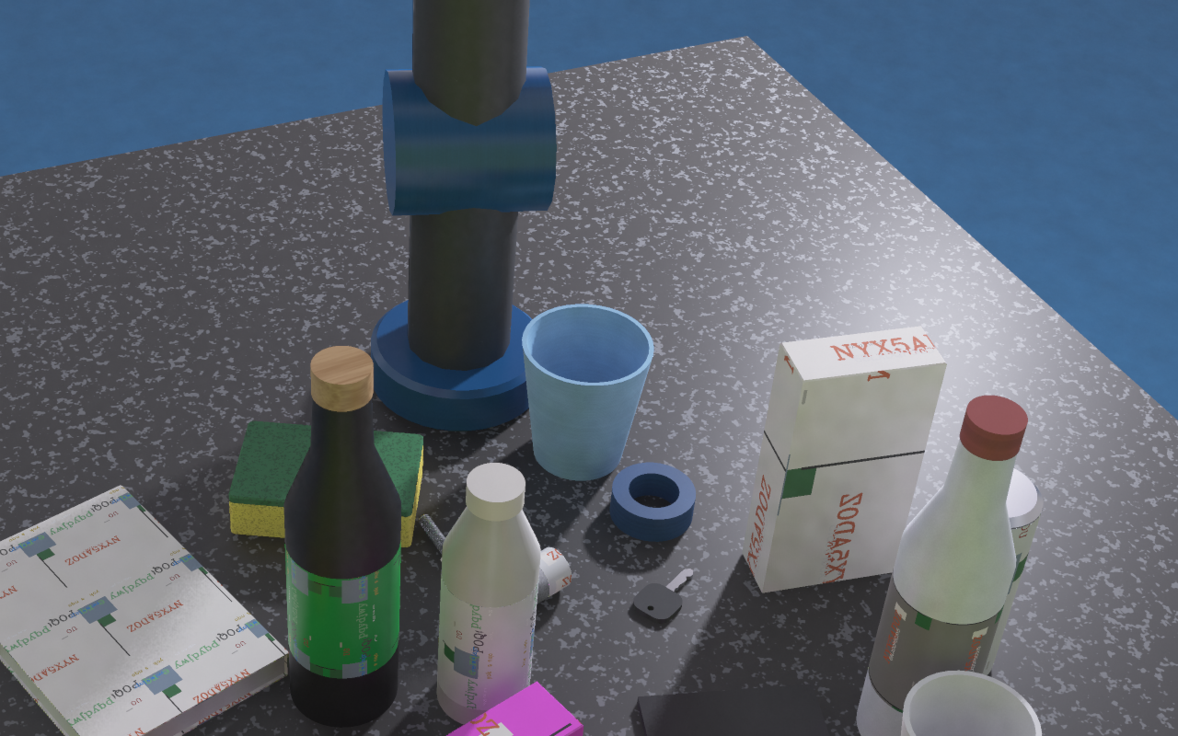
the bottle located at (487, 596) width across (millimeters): 50
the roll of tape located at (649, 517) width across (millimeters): 51
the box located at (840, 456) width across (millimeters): 96
